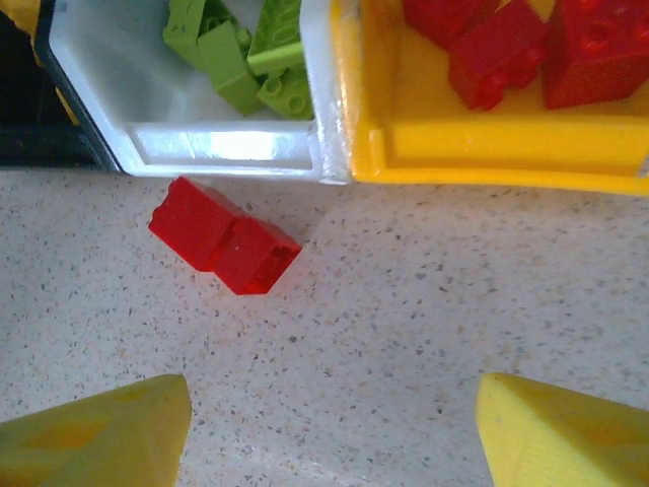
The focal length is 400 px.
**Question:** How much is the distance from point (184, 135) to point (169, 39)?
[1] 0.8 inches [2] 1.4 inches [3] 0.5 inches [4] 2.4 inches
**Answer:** [4] 2.4 inches

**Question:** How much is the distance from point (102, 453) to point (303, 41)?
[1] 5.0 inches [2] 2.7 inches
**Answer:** [1] 5.0 inches

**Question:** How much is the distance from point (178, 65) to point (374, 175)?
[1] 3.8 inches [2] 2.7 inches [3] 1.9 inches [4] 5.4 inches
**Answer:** [4] 5.4 inches

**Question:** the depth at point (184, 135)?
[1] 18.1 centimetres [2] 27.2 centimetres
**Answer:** [1] 18.1 centimetres

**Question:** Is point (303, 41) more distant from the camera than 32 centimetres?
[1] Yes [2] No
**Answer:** [2] No

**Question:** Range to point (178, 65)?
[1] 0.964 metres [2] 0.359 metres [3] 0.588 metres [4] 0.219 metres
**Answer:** [4] 0.219 metres

